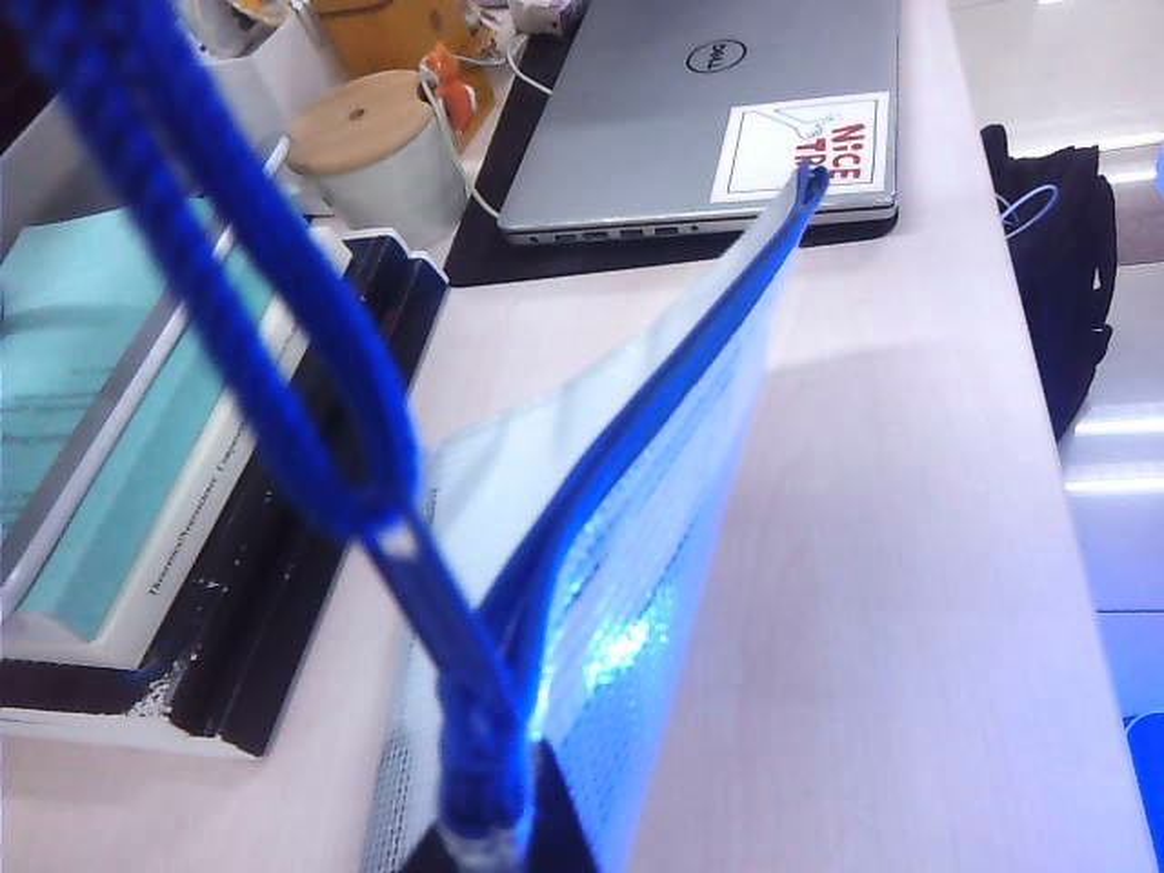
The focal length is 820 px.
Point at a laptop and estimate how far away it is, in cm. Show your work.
Location: (701, 108)
Edges: (539, 122), (897, 122)
Apparent size = 897 − 539 = 358 px
Actual size ≈ 22.6 cm
Depth = focal length × actual size / apparent size = 820 × 22.6 / 358 = 51.8 cm
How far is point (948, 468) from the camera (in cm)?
34.5
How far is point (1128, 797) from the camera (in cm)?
25.7
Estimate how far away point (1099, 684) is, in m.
0.279
